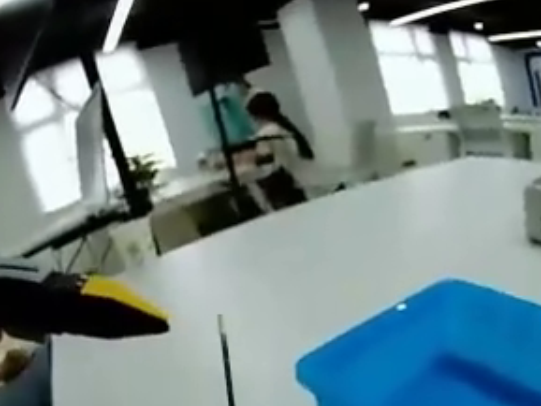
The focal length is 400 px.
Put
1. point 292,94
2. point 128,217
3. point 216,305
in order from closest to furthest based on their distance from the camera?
point 216,305, point 128,217, point 292,94

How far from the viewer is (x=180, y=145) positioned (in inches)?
178.80

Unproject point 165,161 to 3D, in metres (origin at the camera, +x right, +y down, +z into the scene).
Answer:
(-1.177, -0.514, 4.460)

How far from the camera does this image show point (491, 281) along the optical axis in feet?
1.03

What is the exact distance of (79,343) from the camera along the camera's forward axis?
1.294 ft

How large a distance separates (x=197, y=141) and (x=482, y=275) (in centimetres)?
450.1

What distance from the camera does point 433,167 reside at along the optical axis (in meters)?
1.01

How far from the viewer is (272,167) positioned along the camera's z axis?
238.2 cm

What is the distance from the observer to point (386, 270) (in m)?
0.39

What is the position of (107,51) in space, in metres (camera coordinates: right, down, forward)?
(-1.786, -1.900, 4.138)

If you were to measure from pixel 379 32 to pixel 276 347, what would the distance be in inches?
224.93

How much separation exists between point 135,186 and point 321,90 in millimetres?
3621

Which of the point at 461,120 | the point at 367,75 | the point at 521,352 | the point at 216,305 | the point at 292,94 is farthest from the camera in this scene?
the point at 292,94

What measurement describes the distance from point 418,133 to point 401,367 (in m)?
3.36

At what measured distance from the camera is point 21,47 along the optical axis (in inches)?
27.98

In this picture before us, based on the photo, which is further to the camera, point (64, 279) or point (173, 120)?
point (173, 120)

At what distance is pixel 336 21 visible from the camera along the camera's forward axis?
396.1 cm

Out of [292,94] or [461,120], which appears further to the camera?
[292,94]

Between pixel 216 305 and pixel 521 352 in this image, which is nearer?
pixel 521 352

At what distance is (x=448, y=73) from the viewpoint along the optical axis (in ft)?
18.48

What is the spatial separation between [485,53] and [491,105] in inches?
169.89

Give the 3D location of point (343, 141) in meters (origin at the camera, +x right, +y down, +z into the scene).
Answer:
(0.752, -0.675, 4.102)

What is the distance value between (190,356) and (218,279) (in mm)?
181
